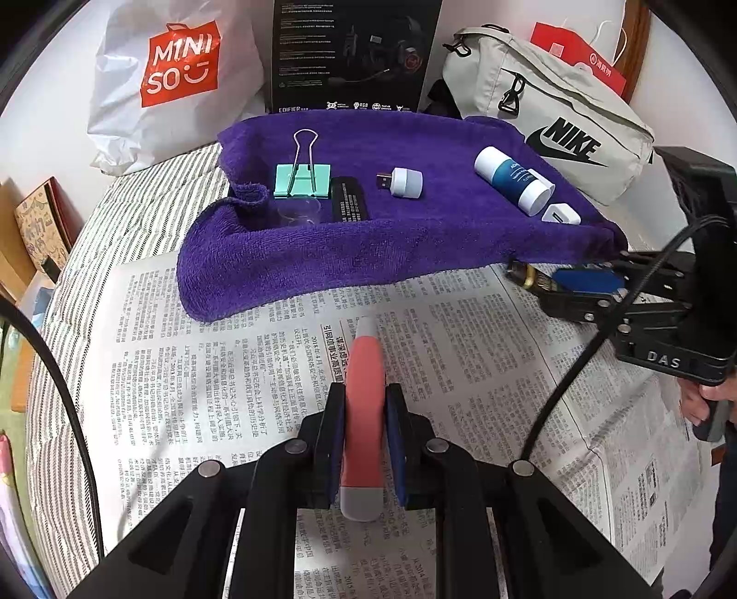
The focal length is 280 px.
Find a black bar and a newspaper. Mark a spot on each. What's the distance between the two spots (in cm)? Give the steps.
Black bar: at (349, 199), depth ≈ 18.0 cm
Newspaper: at (231, 369), depth ≈ 12.6 cm
Gap in the image plane ≈ 11.9 cm
Depth gap = 18.0 - 12.6 = 5.4 cm
Distance = sqrt(gap in the image plane^2 + depth gap^2) = sqrt(11.9^2 + 5.4^2) = 13.1 cm
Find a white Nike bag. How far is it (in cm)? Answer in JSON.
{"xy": [553, 115], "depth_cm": 24.4}
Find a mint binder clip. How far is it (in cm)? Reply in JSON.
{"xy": [302, 178], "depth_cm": 18.8}
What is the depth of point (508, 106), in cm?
26.0
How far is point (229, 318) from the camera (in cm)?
14.0
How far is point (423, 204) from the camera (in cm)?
20.3
